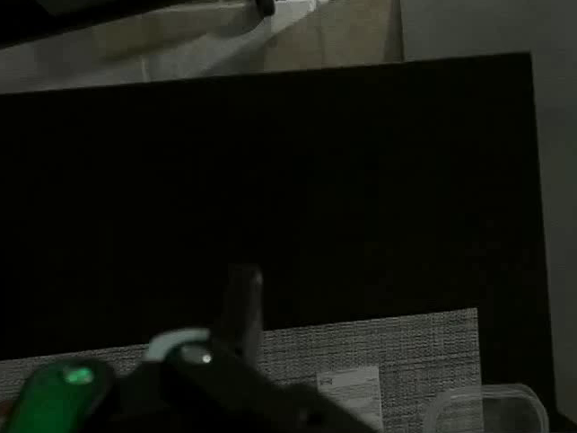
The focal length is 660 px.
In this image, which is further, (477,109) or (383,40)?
(383,40)

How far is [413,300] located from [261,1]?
741 mm

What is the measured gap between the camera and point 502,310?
47.6cm

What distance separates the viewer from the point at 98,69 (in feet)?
3.554

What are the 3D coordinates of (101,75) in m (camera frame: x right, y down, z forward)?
(-0.302, -0.230, 1.085)

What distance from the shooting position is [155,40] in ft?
3.573

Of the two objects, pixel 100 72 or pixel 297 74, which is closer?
pixel 297 74

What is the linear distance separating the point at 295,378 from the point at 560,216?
0.872ft

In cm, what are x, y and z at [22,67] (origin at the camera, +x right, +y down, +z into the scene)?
(-42.4, -23.8, 107.1)

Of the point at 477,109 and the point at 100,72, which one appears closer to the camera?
the point at 477,109

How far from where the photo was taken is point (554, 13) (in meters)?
0.552

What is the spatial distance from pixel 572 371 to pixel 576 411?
0.110 ft

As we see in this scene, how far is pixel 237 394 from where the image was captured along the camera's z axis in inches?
3.99

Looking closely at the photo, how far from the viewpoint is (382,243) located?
462 mm

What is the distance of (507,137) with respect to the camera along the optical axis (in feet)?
1.533

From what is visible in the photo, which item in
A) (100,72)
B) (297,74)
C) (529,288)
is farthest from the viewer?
(100,72)

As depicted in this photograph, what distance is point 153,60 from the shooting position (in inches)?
42.96

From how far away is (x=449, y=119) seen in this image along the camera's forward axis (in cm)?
46.1

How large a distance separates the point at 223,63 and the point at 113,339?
0.738 metres

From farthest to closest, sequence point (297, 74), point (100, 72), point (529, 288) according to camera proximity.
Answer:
point (100, 72) > point (529, 288) > point (297, 74)

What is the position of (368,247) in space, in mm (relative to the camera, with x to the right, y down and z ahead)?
(57, 22, 461)

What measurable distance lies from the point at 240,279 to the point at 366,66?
1.099ft

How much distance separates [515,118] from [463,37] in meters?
0.355
